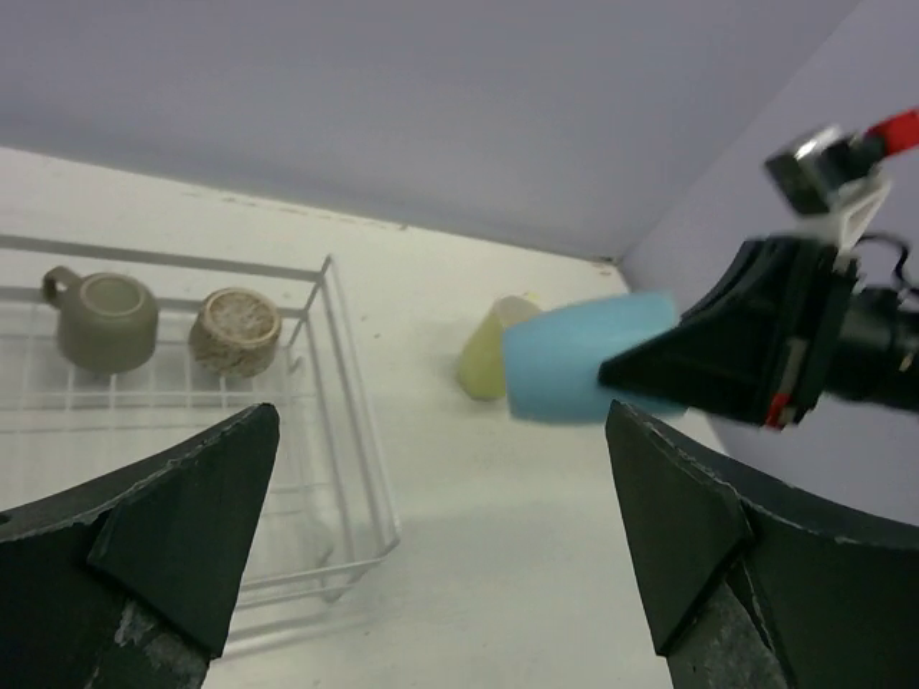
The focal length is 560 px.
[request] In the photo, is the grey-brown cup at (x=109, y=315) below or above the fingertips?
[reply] The grey-brown cup at (x=109, y=315) appears above the fingertips in the photo.
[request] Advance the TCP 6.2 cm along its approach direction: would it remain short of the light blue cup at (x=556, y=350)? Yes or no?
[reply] Yes.
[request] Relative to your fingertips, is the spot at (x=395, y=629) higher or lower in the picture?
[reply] In the picture, the spot at (x=395, y=629) appears lower than the fingertips.
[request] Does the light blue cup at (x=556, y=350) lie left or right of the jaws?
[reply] Right!
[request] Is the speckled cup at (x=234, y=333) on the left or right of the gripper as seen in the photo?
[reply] That's left.
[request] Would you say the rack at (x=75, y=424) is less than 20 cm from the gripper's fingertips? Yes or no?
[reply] No.
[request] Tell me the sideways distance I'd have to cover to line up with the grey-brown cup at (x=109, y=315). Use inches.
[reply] 9.5 in left to line up with the grey-brown cup at (x=109, y=315).
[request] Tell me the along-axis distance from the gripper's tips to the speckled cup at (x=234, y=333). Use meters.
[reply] Approx. 0.228 m.
